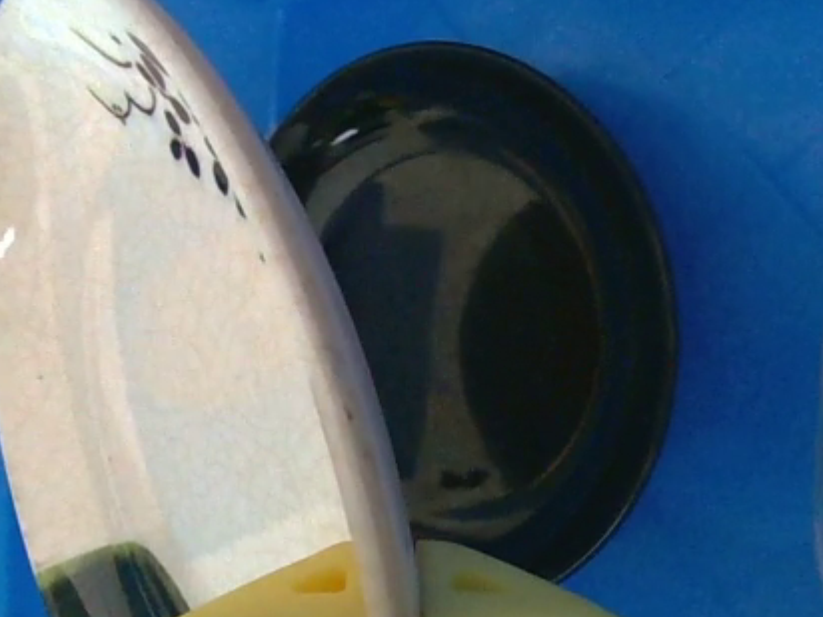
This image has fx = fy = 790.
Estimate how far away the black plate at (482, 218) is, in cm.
19.3
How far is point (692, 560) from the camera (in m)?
0.192
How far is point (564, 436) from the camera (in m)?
0.194
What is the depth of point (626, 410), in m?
0.178
